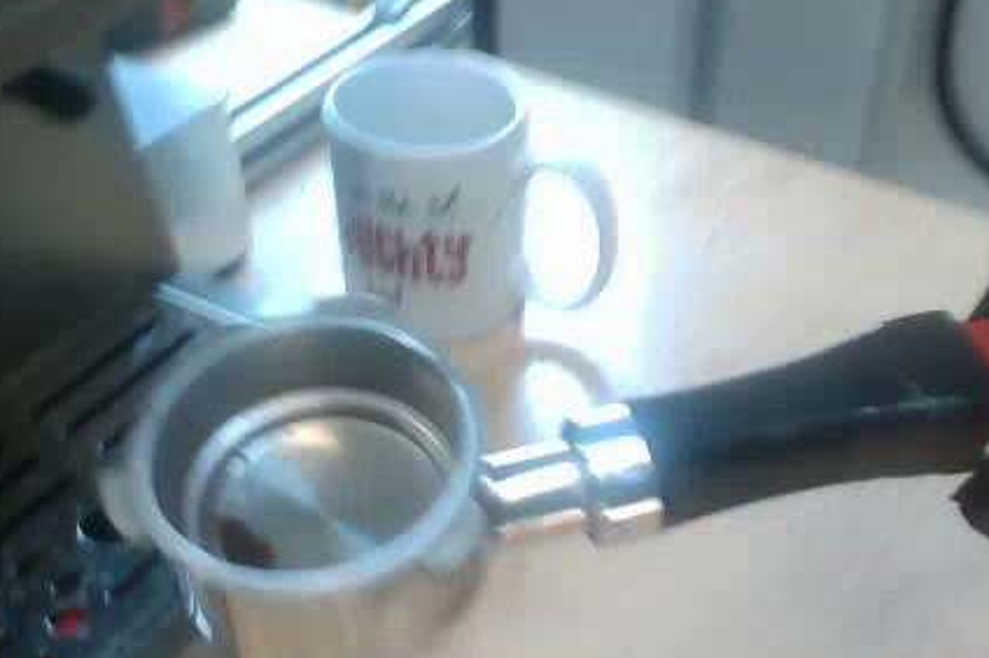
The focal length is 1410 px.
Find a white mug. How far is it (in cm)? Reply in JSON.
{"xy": [428, 127], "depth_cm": 60.5}
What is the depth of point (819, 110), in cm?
141.9
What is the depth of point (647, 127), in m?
0.741
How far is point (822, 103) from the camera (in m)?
1.411
